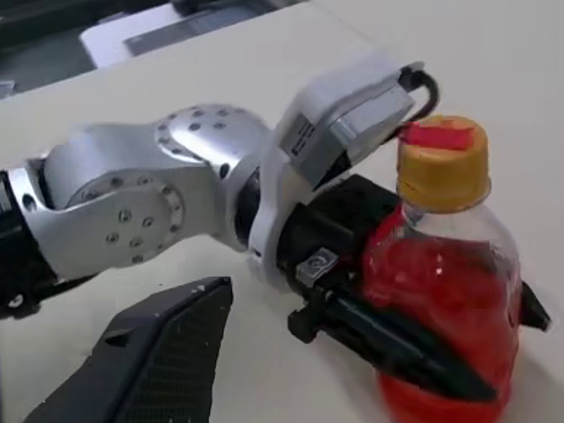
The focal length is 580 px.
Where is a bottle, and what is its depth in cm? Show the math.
Position in the image: (444, 311)
Opposite edges: (366, 296), (520, 276)
Span in the image = √((520 − 366)² + (296 − 276)²) = 155 px
Actual span ≈ 5.9 cm
Distance = focal length × actual span / span in the image = 580 × 5.9 / 155 = 22.1 cm
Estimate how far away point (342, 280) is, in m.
0.233
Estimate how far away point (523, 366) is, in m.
0.305
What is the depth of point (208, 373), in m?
0.092
